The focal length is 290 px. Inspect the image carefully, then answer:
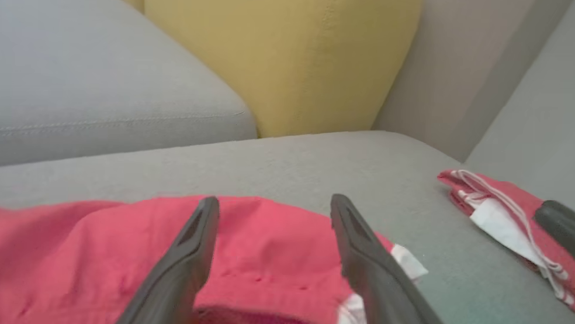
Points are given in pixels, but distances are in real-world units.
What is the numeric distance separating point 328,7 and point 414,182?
32.8cm

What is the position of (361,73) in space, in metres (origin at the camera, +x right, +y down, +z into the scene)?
(0.151, -0.182, 0.606)

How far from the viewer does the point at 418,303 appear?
2.56 inches

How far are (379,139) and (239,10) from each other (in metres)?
0.434

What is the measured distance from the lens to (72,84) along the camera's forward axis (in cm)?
43.2

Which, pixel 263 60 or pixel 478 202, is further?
pixel 263 60

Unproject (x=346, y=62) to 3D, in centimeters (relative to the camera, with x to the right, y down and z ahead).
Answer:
(11.3, -19.1, 56.7)

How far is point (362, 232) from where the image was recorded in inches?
3.52

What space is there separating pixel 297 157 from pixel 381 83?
389 mm

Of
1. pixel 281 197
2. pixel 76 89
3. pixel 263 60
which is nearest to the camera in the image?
pixel 281 197

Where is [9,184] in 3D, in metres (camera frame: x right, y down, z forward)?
(-0.238, 0.019, 0.224)

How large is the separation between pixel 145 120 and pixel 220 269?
37.7 cm

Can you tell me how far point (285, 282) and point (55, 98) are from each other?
1.466 ft

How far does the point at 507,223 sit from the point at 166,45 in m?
0.790

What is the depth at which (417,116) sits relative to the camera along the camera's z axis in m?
0.705

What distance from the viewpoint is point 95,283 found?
0.122 m

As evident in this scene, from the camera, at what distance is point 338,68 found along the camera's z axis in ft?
1.859

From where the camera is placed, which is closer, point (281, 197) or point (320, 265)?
point (320, 265)

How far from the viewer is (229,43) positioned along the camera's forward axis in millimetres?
712

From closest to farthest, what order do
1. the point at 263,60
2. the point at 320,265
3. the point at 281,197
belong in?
the point at 320,265
the point at 281,197
the point at 263,60

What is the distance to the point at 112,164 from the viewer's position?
280 mm

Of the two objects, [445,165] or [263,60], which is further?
[263,60]

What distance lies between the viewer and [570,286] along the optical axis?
0.286 meters
